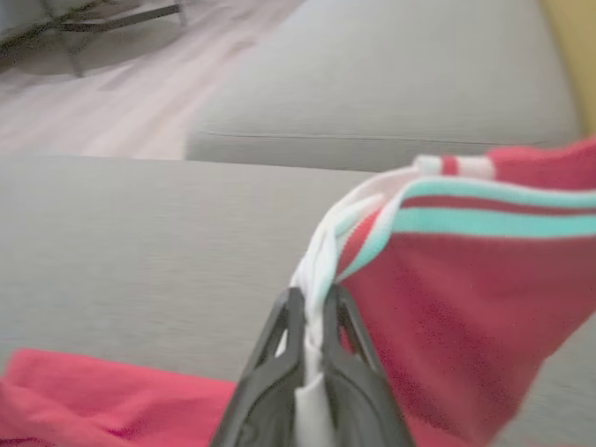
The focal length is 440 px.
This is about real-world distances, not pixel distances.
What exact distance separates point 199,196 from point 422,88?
349 millimetres

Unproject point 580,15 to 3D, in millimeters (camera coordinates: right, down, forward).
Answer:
(437, -322, 682)

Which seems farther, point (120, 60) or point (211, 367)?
point (120, 60)

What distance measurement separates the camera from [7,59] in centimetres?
247.1

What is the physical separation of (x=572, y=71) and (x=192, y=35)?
6.755 ft

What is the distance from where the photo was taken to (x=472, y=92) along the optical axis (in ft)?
1.913

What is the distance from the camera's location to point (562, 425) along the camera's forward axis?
0.207 m

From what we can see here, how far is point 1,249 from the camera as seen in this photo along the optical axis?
405mm

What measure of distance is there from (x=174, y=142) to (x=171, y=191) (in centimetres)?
101.4

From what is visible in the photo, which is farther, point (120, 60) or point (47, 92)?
point (120, 60)

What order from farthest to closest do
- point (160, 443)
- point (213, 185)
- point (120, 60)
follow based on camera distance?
point (120, 60) → point (213, 185) → point (160, 443)

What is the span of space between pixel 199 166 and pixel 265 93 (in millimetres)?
231

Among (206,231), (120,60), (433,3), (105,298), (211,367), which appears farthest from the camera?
(120,60)

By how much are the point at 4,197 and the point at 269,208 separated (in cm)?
32.0

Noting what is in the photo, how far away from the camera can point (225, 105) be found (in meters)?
0.676

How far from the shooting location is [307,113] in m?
0.616

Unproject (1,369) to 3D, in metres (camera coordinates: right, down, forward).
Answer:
(-0.204, 0.100, 0.291)

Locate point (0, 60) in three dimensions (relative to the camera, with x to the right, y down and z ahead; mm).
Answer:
(-1645, -899, 2491)

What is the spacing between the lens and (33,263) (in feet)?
1.245

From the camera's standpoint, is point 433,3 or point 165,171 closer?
point 165,171

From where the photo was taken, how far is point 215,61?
6.434 ft

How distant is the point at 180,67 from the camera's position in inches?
77.25

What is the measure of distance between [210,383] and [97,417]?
2.63 inches
